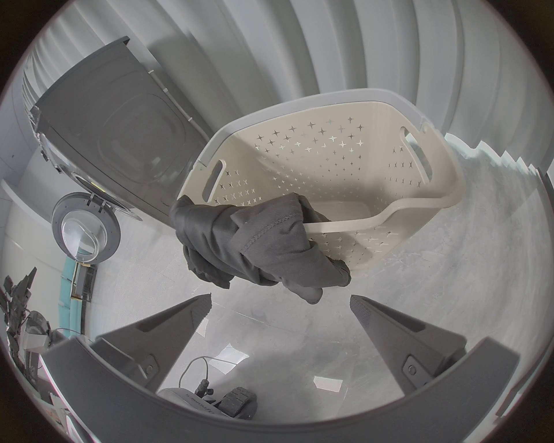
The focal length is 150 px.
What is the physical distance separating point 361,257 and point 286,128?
31.0 centimetres

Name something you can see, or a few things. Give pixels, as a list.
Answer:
- laundry basket [375,217]

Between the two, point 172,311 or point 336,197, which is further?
point 336,197

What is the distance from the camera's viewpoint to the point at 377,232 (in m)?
0.158

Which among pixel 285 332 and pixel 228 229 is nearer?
pixel 228 229

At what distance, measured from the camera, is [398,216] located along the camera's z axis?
0.365 ft

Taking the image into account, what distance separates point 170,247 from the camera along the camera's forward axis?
77.1cm

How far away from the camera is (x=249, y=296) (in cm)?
47.4

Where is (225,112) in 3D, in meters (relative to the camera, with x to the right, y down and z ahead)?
(-0.252, -0.518, 0.597)

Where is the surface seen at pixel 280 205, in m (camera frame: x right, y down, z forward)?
(0.003, -0.015, 0.149)

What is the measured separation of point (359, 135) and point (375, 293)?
1.314 feet

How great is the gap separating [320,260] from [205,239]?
0.136 meters

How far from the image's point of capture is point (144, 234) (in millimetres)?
1012

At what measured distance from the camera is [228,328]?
441 mm

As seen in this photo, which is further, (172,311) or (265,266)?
(265,266)

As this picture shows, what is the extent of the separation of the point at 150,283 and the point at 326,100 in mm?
1180

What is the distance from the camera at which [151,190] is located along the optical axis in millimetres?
389

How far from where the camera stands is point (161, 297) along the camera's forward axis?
0.625 metres
